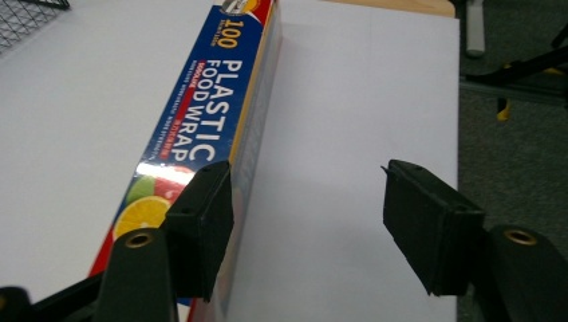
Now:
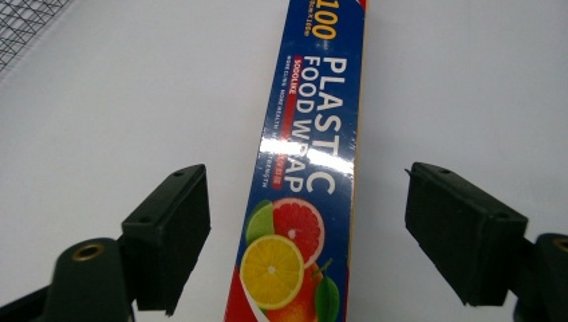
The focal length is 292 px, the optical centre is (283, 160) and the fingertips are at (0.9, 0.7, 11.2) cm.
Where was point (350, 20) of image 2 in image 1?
[250, 34]
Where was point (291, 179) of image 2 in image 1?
[177, 151]
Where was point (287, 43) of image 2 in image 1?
[195, 51]
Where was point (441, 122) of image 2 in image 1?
[343, 121]
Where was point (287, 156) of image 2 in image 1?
[177, 133]
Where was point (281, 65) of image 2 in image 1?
[187, 66]
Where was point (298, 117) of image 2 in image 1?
[193, 104]
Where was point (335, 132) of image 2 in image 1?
[222, 114]
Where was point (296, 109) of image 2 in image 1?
[193, 98]
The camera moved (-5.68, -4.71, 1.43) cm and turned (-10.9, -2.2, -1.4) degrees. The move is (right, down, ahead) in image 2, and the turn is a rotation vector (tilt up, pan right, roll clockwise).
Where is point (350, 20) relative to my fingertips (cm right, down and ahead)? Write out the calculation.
Same point in image 1: (250, 34)
Lens distortion: small
With the camera's turn undone = (250, 34) rotated by (10.9, 2.2, 1.4) degrees = (262, -39)
Disparity in x = 262 - 350 = -88 px
Pixels from centre = 262 - 283 = -21 px
Depth = (focal length * move right - pixels from centre * move ahead) / disparity = (292 * (-5.68) - (-21) * 1.43) / (-88) = (-1658.56 - (-30.03)) / (-88) = -1628.53 / (-88) = 18.5 cm
Right of the camera = (x - centre x) * depth / focal length = (350 - 283) * 18.5 / 292 = 4.2 cm
Down from the camera = (y - centre y) * depth / focal length = (20 - 160) * 18.5 / 292 = -8.9 cm
Offset = (right, down, depth) - fingertips = (4.2, -8.9, 18.5) - (0.9, 0.7, 11.2) = (3.3, -9.6, 7.3) cm
Between the fingers? no
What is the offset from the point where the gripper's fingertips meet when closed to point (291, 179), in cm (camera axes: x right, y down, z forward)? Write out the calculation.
Same point in image 1: (177, 151)
Lens distortion: small
With the camera's turn undone = (177, 151) rotated by (10.9, 2.2, 1.4) degrees = (188, 92)
Disparity in x = 188 - 291 = -103 px
Pixels from centre = 188 - 283 = -95 px
Depth = (focal length * move right - pixels from centre * move ahead) / disparity = (292 * (-5.68) - (-95) * 1.43) / (-103) = (-1658.56 - (-135.85)) / (-103) = -1522.71 / (-103) = 14.8 cm
Right of the camera = (x - centre x) * depth / focal length = (291 - 283) * 14.8 / 292 = 0.4 cm
Down from the camera = (y - centre y) * depth / focal length = (179 - 160) * 14.8 / 292 = 1.0 cm
Offset = (right, down, depth) - fingertips = (0.4, 1.0, 14.8) - (0.9, 0.7, 11.2) = (-0.5, 0.3, 3.6) cm
Between the fingers? no
